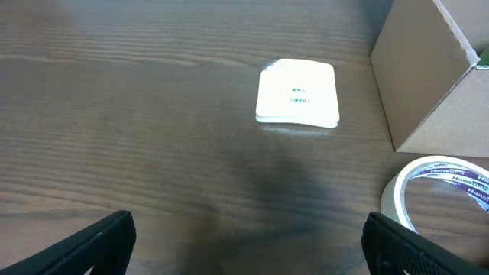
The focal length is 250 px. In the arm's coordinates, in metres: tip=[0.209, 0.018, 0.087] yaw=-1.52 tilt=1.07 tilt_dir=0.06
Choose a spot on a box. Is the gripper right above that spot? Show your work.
Box: pixel (432, 79)
Spot straight below the gripper: (248, 265)
Offset right in the image ≈ 0.133 m
Offset up in the image ≈ 0.108 m
Image right, in the arm's axes = (cos(yaw), sin(yaw)) = (cos(-1.52), sin(-1.52)) = (0.051, -0.999)
Image up, in the arm's axes = (-sin(yaw), cos(yaw)) = (0.999, 0.051)
Move = offset right × image right + offset up × image up = 0.133 × (0.051, -0.999) + 0.108 × (0.999, 0.051) = (0.115, -0.127) m
Target = tip + move = (0.209, 0.018) + (0.115, -0.127) = (0.324, -0.109) m
Length of the move = √(0.115² + (-0.127)²) = 0.171 m
Lined up (within 0.02 m)? 0.171 ≥ 0.02, so no
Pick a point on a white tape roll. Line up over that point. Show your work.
White tape roll: pixel (451, 169)
Spot straight below the gripper: (248, 265)
Offset right in the image ≈ 0.158 m
Offset up in the image ≈ 0.063 m
Image right, in the arm's axes = (cos(yaw), sin(yaw)) = (cos(-1.52), sin(-1.52)) = (0.051, -0.999)
Image up, in the arm's axes = (-sin(yaw), cos(yaw)) = (0.999, 0.051)
Move = offset right × image right + offset up × image up = 0.158 × (0.051, -0.999) + 0.063 × (0.999, 0.051) = (0.071, -0.155) m
Target = tip + move = (0.209, 0.018) + (0.071, -0.155) = (0.280, -0.137) m
Length of the move = √(0.071² + (-0.155)²) = 0.170 m
Lined up to begin with (within 0.02 m)? 0.170 ≥ 0.02, so no
